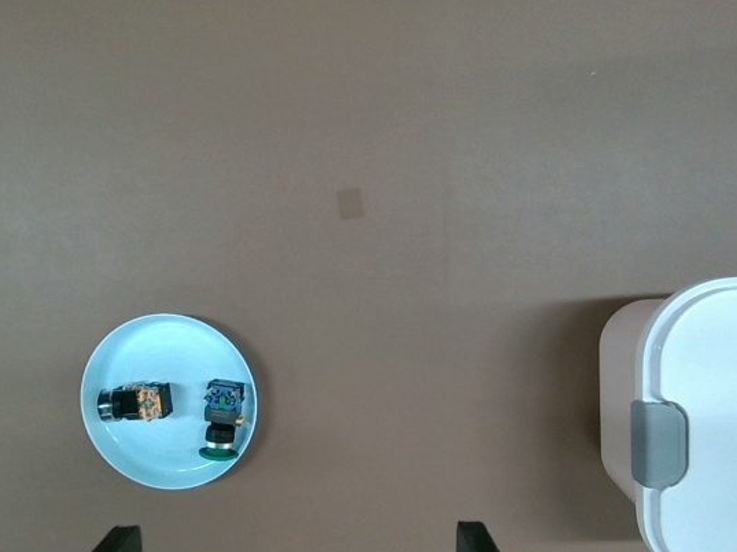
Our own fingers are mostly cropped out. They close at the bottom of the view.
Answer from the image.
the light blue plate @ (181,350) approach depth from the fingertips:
39.2 centimeters
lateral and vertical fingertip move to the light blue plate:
15.2 centimeters to the left and 0.9 centimeters up
